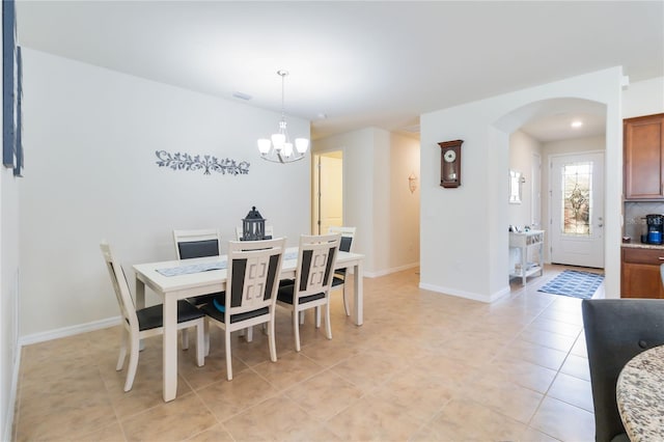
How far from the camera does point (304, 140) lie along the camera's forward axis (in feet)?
10.4

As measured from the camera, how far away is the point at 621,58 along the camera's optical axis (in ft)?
9.53

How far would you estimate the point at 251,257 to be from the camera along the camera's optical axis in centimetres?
216

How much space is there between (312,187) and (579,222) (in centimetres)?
544

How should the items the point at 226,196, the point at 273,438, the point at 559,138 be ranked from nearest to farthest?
the point at 273,438 < the point at 226,196 < the point at 559,138

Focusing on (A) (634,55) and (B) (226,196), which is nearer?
(A) (634,55)

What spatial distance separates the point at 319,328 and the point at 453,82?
10.0 ft

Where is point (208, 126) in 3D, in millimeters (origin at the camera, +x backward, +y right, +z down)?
(-3879, -1548, -1185)

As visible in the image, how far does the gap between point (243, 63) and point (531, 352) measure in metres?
3.68

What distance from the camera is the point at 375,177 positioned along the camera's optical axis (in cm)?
538

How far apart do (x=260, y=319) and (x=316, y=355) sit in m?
0.59

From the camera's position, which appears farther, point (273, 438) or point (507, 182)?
point (507, 182)

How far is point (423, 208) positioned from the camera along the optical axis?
4676mm

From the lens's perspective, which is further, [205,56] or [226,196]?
[226,196]

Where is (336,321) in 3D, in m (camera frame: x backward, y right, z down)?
(-3.40, 0.05, 1.10)

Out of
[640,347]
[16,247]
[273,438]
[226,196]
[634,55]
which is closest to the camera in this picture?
[640,347]

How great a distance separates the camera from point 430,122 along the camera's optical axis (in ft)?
15.0

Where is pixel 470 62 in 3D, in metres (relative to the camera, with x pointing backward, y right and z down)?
(-2.99, 1.33, -1.52)

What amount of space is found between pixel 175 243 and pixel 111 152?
1.19 m

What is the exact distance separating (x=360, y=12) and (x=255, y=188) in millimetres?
2681

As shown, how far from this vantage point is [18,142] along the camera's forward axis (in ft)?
5.94

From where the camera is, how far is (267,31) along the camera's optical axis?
2.46m

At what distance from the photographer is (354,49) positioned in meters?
2.73
